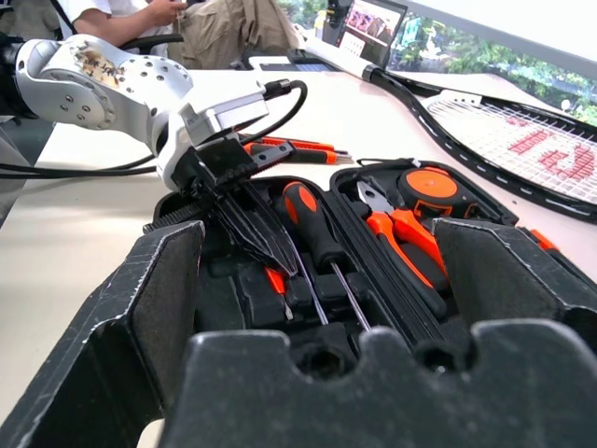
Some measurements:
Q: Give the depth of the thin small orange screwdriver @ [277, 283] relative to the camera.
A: I'd estimate 239 millimetres.
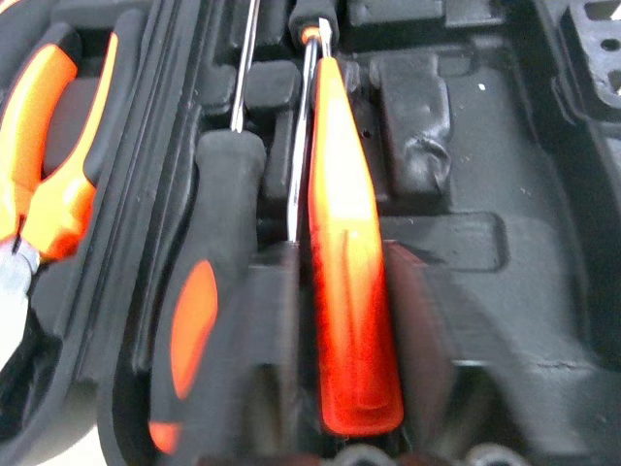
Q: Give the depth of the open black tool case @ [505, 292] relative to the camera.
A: I'd estimate 109 millimetres.
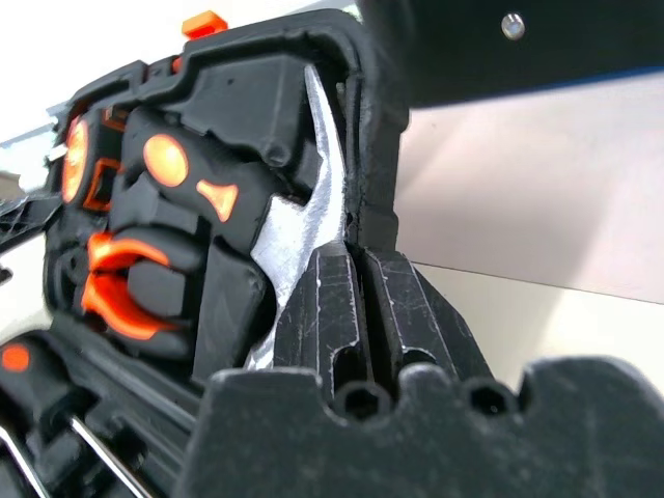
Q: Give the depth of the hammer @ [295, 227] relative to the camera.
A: I'd estimate 117 millimetres.
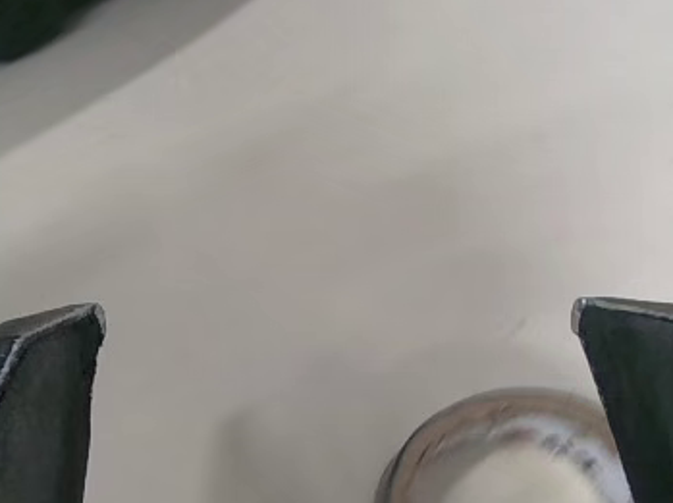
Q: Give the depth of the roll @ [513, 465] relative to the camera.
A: I'd estimate 134 millimetres.
